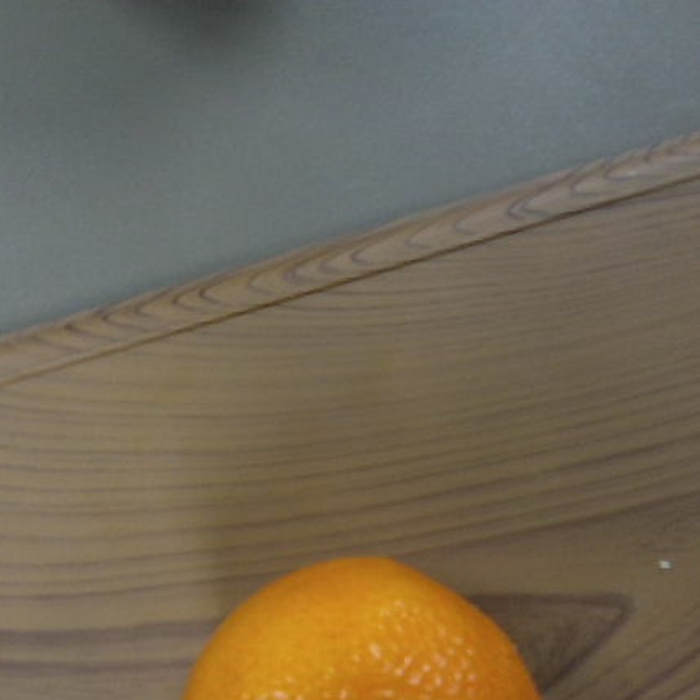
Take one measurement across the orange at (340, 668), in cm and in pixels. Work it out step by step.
Physical span ≈ 6.2 cm
Edges: (194, 668), (525, 668)
Span in pixels = 525 − 194 = 331 px
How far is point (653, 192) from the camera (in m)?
0.20
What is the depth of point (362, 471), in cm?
18.4
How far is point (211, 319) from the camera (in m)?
0.19
